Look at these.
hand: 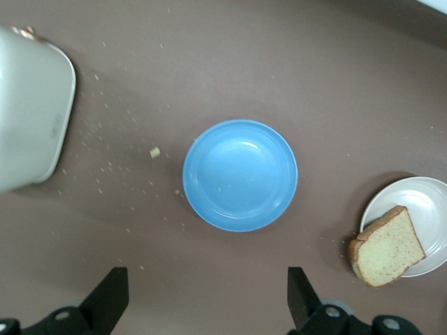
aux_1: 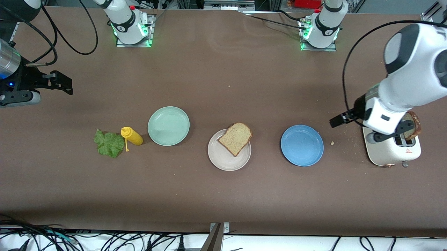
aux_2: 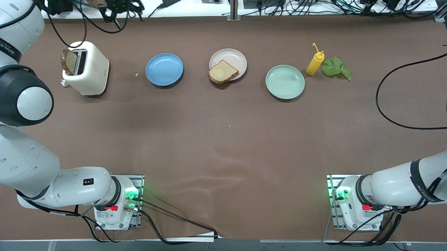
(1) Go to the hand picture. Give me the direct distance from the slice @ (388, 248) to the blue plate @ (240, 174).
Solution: 297 millimetres
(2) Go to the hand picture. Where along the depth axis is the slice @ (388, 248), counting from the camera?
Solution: 481 millimetres
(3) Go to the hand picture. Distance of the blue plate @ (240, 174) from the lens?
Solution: 483 millimetres
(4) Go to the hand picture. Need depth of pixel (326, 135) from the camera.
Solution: 481 millimetres
